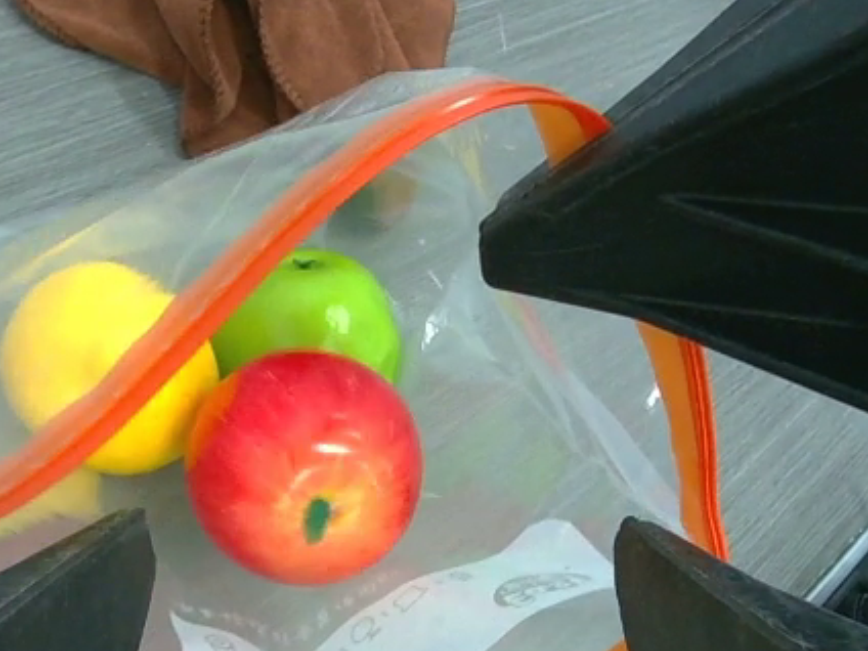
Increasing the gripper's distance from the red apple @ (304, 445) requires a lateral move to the right.
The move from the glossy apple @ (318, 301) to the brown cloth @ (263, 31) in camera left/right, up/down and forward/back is 0.030 m left, 0.129 m up and 0.054 m forward.
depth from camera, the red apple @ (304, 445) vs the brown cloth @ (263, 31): closer
